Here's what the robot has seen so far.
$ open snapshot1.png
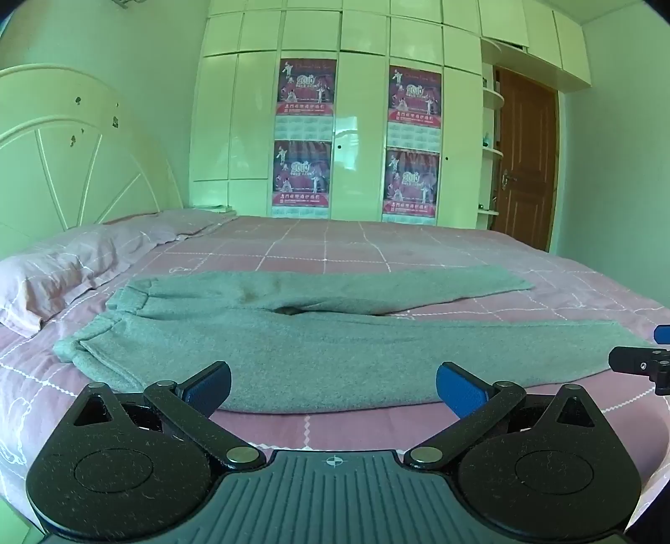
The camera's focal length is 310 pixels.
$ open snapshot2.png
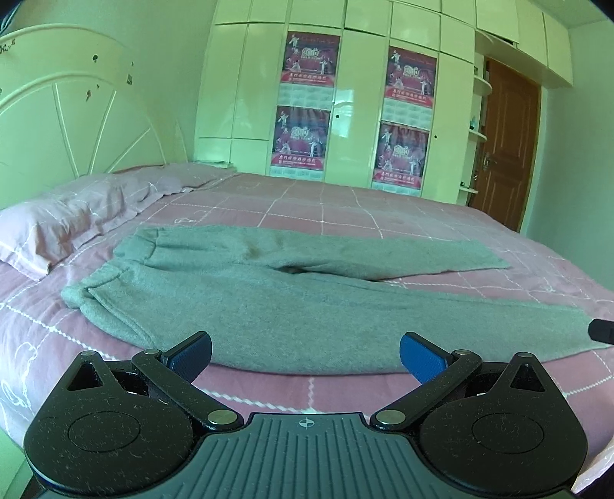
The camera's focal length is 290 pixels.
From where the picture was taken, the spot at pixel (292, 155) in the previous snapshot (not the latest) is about 1.97 m away.
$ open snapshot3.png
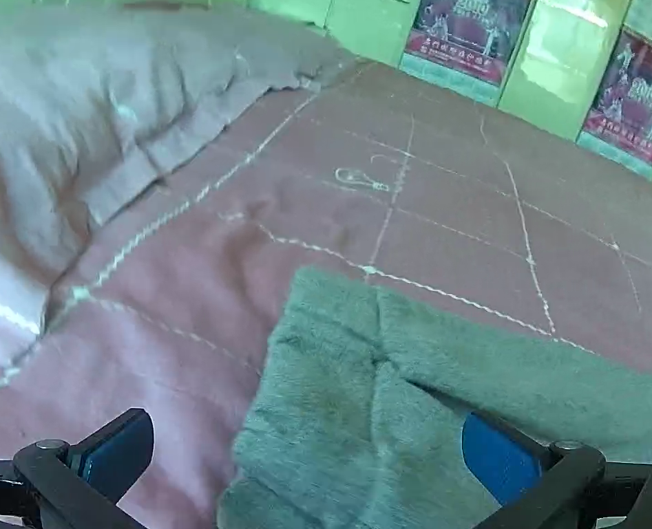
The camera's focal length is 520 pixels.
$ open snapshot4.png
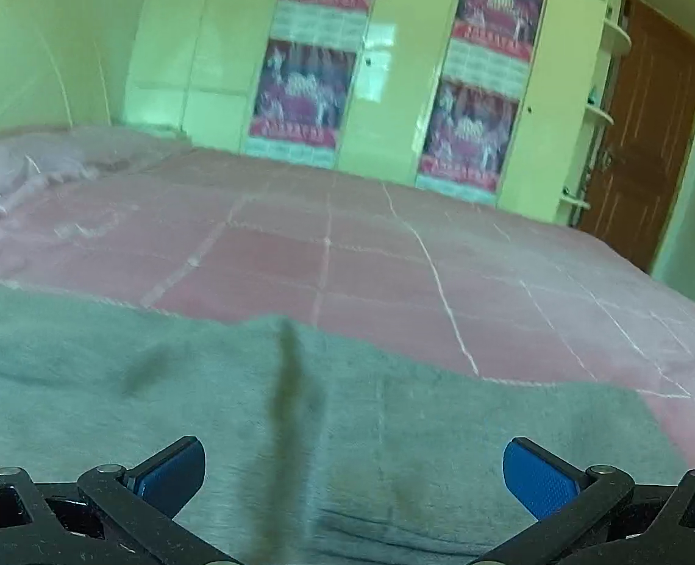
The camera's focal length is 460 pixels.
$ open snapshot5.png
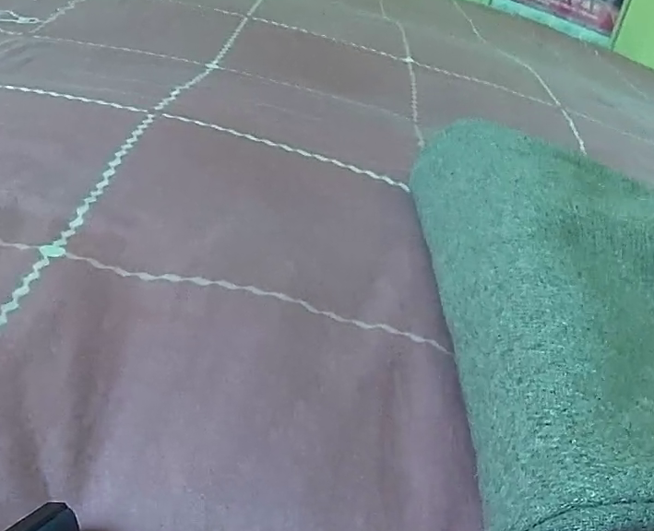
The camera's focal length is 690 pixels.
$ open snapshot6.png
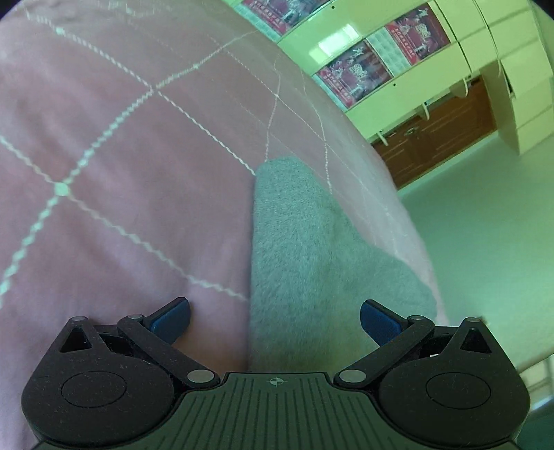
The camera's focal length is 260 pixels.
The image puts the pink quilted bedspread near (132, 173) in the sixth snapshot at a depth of 0.14 m.
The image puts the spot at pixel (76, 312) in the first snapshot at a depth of 0.42 m.
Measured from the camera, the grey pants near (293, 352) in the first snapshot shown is 0.36 m away.
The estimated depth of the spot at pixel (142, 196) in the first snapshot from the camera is 1.34 m.
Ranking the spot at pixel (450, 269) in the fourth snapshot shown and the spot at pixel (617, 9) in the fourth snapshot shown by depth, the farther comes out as the spot at pixel (617, 9) in the fourth snapshot shown.
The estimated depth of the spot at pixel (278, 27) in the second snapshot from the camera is 1.57 m.
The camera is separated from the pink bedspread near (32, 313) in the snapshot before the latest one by 0.20 m.
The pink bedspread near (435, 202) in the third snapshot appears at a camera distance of 0.52 m.
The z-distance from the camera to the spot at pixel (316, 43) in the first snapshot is 1.68 m.
